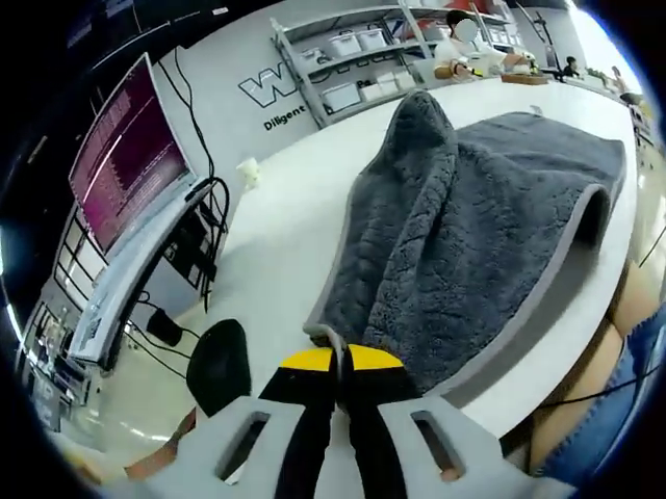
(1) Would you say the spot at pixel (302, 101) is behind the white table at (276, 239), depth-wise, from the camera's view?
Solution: Yes
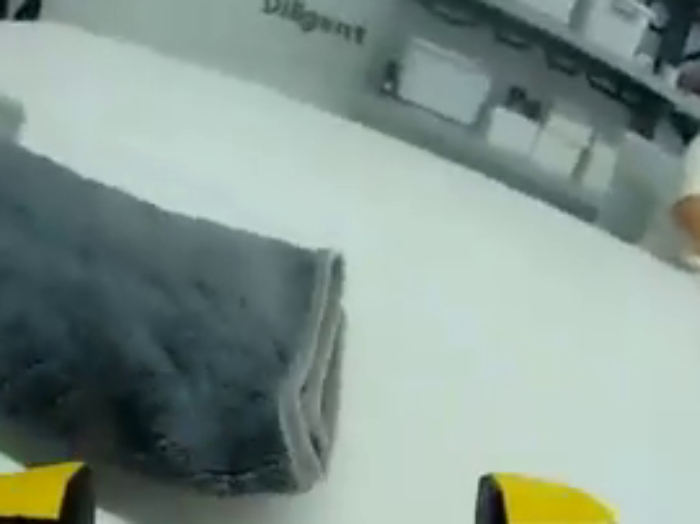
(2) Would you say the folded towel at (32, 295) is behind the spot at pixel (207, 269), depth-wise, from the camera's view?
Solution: No
